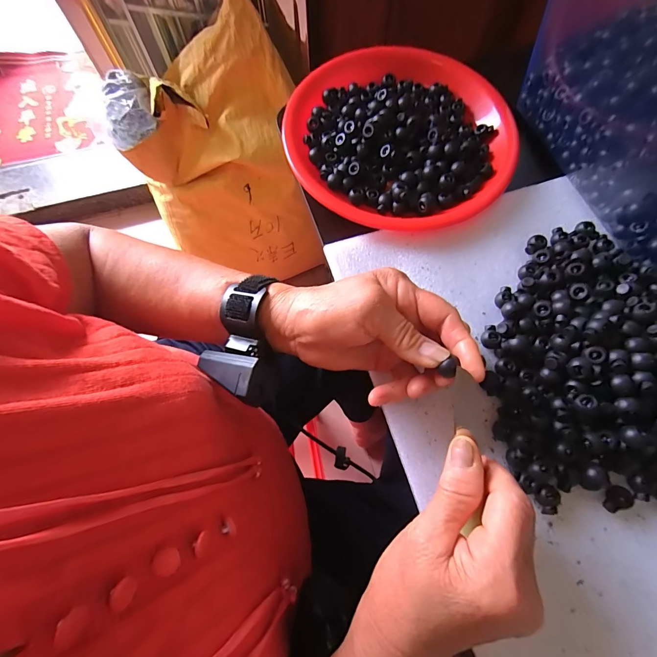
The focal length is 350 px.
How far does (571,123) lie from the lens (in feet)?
1.06

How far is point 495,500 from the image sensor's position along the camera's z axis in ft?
0.64

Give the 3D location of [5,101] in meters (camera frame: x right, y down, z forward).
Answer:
(-1.261, -0.888, 1.352)

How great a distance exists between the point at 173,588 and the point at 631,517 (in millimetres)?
306

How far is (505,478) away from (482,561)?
0.165 ft

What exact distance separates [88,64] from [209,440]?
5.955 ft

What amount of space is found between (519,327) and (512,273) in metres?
0.06

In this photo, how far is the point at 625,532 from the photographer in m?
0.25

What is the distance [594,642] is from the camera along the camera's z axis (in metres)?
0.23

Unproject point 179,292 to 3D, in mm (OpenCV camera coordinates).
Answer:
(-121, -29, 281)

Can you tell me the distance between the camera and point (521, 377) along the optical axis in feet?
0.90

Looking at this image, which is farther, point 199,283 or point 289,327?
point 199,283

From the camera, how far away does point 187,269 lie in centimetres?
29.0

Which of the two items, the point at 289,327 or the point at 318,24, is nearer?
the point at 289,327

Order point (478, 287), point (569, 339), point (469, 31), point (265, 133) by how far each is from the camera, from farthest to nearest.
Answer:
point (469, 31)
point (265, 133)
point (478, 287)
point (569, 339)

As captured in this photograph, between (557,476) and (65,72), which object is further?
(65,72)

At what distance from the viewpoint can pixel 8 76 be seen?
135.2 cm

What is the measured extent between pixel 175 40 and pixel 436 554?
0.96 metres

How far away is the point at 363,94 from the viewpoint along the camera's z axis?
14.90 inches

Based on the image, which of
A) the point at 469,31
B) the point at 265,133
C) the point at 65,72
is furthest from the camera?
the point at 65,72

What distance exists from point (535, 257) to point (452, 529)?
0.792 feet

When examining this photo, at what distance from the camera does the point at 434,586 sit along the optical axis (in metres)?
0.18

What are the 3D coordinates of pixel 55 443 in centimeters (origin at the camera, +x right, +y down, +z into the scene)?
(-12.2, 5.1, 15.5)
